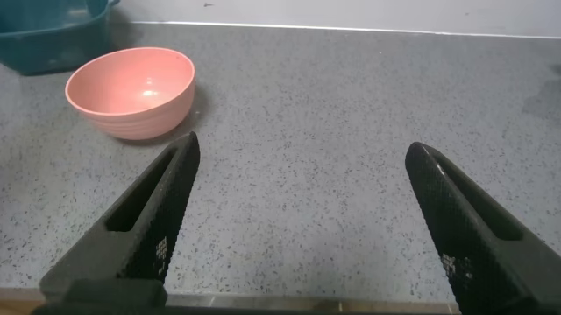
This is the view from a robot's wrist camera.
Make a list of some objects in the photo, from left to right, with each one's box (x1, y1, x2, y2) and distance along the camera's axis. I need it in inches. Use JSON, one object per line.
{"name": "teal plastic container", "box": [0, 0, 120, 75], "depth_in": 16.1}
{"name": "pink bowl", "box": [66, 47, 195, 140], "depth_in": 16.1}

